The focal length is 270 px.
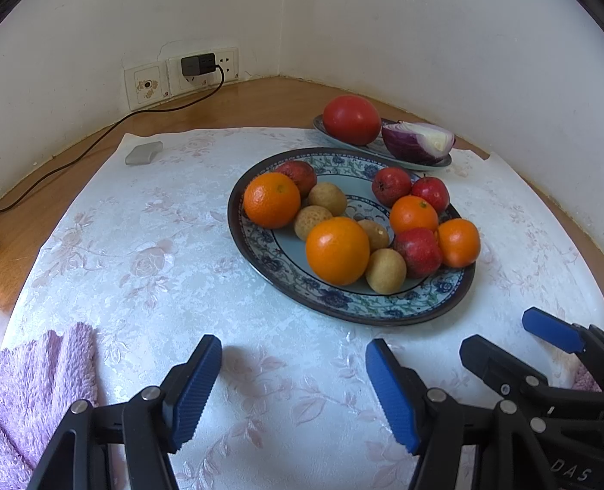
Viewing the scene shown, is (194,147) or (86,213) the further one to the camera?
(194,147)

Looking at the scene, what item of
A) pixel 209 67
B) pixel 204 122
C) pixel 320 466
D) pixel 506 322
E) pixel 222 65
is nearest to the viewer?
pixel 320 466

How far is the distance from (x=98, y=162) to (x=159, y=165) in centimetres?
11.8

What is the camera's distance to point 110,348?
105mm

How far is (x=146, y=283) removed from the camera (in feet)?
0.451

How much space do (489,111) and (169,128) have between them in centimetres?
56.2

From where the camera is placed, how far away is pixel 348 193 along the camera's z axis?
0.691ft

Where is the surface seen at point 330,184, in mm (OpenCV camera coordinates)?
(19, -40, 171)

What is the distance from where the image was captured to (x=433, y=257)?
13.9 centimetres

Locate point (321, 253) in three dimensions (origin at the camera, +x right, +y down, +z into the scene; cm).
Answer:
(1.0, 0.4, 12.7)

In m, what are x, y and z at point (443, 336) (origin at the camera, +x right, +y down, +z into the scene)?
(0.085, 0.052, 0.134)

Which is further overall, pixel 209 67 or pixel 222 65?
pixel 222 65

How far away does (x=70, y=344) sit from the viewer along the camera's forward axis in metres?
0.093

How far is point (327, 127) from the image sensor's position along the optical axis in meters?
0.270

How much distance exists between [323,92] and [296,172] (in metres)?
0.442

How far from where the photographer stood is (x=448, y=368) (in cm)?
11.9

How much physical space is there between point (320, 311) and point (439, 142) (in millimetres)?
217

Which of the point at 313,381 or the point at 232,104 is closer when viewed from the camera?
the point at 313,381

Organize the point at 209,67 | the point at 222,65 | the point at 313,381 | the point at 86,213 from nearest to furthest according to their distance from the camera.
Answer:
the point at 313,381, the point at 86,213, the point at 209,67, the point at 222,65

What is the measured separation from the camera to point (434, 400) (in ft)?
0.210

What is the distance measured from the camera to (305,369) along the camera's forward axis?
0.377 ft

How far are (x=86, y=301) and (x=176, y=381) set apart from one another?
0.351ft
